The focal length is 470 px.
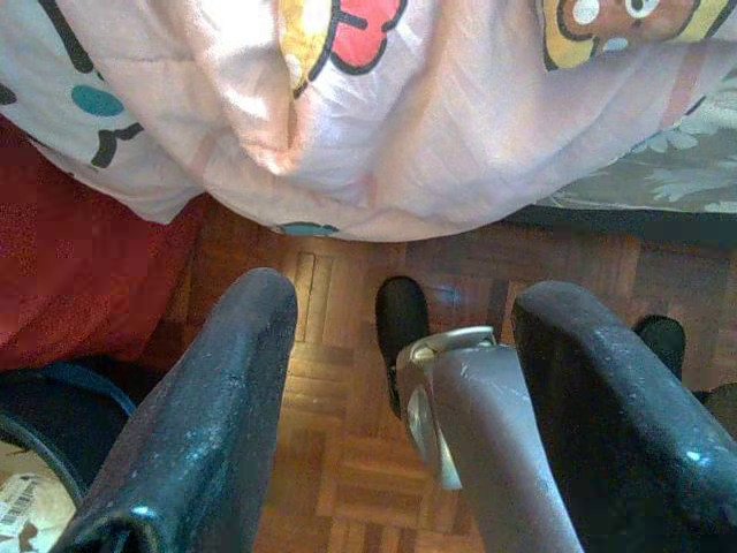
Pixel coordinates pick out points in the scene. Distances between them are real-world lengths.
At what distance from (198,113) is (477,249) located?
0.484 meters

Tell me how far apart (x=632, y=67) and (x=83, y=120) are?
311 millimetres

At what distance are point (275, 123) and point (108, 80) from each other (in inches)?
3.70

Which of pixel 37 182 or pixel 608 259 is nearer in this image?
pixel 37 182

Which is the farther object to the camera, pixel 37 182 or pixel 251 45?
pixel 37 182

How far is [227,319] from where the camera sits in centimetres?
7.7

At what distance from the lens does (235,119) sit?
22.1 centimetres

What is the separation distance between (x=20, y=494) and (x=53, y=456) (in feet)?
0.273

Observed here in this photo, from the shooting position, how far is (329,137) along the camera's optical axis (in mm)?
223

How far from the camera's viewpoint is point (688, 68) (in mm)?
216

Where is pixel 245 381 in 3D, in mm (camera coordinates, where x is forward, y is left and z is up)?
(65, 17, -14)

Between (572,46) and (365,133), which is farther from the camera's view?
(365,133)

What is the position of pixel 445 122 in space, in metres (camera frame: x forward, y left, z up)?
(0.231, -0.038, 0.079)

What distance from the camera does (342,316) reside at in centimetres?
67.1

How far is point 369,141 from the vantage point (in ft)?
0.792

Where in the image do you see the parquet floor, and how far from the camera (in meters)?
(346, 462), 0.682 meters

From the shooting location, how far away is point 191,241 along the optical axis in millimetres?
639

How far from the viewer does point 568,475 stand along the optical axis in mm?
78
